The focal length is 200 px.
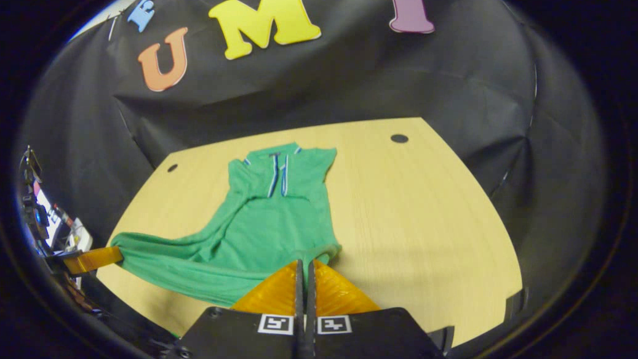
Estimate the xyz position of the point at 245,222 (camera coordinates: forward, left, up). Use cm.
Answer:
(37.5, 15.0, -10.0)

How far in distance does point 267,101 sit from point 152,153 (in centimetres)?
78.0

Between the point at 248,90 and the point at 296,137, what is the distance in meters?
0.27

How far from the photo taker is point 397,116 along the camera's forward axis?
64.6cm

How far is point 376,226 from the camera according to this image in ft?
1.09

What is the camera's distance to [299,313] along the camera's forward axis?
7.2 centimetres

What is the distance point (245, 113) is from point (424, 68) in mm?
673

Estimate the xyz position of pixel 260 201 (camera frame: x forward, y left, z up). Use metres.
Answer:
(0.419, 0.128, -0.056)

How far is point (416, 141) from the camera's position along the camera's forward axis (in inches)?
20.73

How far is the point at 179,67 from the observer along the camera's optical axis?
0.51 m

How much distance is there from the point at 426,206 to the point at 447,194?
0.07m

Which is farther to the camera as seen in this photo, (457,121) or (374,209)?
(457,121)

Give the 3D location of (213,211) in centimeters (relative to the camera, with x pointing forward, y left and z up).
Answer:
(41.3, 24.7, -8.6)

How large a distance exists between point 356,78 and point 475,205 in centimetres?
53.4

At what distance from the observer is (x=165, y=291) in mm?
248

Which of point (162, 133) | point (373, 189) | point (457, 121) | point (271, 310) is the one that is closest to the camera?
point (271, 310)

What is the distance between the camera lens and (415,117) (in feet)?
2.08

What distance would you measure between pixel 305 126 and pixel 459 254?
0.66m

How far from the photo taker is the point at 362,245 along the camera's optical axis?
30.9 cm

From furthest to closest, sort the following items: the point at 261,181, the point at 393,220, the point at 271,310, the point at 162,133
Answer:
the point at 162,133
the point at 261,181
the point at 393,220
the point at 271,310

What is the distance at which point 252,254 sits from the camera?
31.3 cm

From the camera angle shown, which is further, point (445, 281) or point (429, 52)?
point (429, 52)

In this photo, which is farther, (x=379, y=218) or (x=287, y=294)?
(x=379, y=218)
